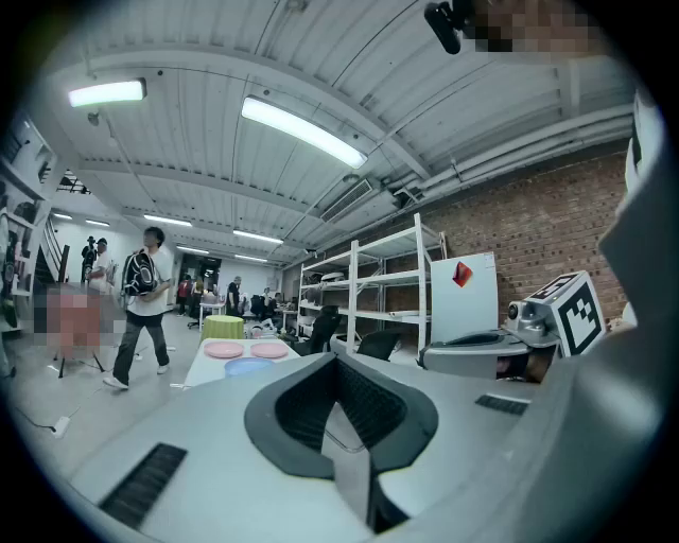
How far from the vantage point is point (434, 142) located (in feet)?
4.64

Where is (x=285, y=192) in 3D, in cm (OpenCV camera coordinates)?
(-93.7, -138.3, 259.5)

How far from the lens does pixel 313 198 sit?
2788mm

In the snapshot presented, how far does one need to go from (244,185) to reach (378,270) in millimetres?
2699

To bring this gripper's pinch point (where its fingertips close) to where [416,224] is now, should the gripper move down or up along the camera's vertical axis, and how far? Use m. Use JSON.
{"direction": "up", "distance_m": 0.511}

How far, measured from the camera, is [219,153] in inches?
63.44

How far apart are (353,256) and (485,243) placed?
166.3 cm

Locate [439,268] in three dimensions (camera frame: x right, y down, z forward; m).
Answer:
(0.868, -0.015, 1.252)

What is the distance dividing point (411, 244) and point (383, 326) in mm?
1310

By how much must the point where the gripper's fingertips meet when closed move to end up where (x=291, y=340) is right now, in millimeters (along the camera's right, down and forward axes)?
(-639, 879, 1864)

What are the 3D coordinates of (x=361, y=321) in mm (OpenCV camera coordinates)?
(401, 931, 2809)

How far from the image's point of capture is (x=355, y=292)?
2.13 m

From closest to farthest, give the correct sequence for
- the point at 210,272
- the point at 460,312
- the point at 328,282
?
1. the point at 460,312
2. the point at 328,282
3. the point at 210,272

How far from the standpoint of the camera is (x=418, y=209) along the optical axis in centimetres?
219.5

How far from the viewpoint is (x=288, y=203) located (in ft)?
8.95

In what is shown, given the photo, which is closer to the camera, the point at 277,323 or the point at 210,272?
the point at 277,323

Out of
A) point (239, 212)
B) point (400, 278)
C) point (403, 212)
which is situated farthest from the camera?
point (239, 212)

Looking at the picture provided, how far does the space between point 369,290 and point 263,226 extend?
319.0 cm

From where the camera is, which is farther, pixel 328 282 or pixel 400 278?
pixel 328 282

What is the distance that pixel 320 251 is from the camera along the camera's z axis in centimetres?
463.5

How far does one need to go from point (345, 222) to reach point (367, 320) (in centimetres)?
184.7

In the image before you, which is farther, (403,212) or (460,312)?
(403,212)

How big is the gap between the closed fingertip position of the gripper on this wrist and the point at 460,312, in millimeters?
1380

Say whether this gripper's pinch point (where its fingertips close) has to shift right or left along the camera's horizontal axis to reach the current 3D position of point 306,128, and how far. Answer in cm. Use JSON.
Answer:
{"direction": "left", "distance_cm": 29.0}

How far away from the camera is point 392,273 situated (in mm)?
2470

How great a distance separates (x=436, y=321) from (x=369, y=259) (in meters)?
1.65

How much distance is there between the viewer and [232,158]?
1749mm
